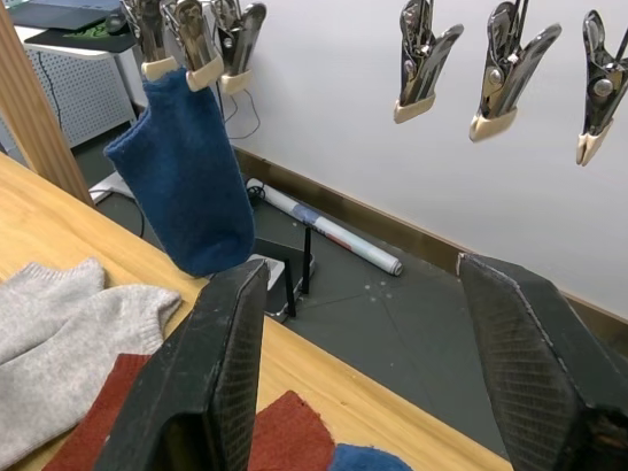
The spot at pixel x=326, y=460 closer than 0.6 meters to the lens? Yes.
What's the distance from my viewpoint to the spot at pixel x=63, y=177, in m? Roughly 0.52 meters.
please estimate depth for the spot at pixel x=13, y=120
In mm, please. It's roughly 468 millimeters from the lens.
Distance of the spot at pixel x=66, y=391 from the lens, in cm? Depth: 30 centimeters.
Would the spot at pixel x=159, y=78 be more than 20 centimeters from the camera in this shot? Yes.
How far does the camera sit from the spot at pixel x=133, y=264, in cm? That's 39 centimeters.
